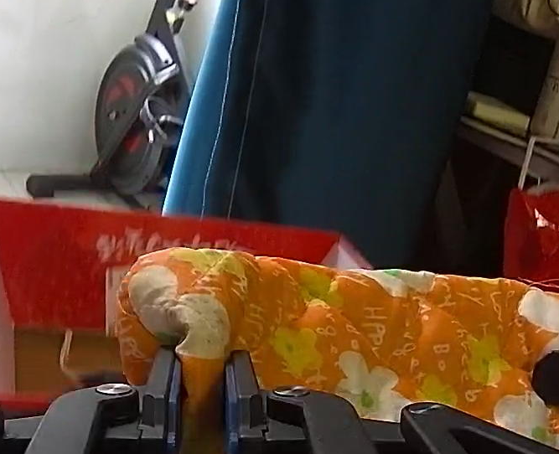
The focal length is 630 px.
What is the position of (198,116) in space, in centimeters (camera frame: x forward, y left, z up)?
(66.3, 8.6, 11.9)

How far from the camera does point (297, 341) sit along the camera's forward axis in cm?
17.4

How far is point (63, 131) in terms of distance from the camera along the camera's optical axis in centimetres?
215.9

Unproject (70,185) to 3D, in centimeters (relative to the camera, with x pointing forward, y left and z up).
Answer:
(202.9, 69.9, 13.9)

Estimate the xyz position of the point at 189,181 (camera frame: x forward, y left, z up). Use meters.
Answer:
(0.688, 0.099, 0.050)

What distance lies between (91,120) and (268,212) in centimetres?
169.6

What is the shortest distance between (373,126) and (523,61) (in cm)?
25.8

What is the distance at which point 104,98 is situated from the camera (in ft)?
6.617

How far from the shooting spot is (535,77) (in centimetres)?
73.3

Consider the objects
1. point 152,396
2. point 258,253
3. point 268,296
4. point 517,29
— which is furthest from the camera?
point 517,29

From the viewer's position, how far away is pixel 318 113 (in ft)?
2.131

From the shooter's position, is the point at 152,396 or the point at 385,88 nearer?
the point at 152,396

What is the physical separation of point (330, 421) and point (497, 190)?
79.4 cm

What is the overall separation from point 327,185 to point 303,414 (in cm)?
59.3

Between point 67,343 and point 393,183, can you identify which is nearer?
point 67,343

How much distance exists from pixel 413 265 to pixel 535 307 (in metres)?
0.535

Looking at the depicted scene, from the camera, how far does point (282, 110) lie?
637mm

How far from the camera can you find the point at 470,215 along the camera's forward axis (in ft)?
3.116

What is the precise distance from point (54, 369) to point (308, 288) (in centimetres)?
34.4

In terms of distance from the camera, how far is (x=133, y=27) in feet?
7.048

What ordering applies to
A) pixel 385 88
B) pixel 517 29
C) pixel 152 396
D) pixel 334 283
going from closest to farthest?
1. pixel 152 396
2. pixel 334 283
3. pixel 385 88
4. pixel 517 29

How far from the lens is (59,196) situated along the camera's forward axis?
199.8 centimetres

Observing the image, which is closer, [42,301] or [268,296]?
[268,296]
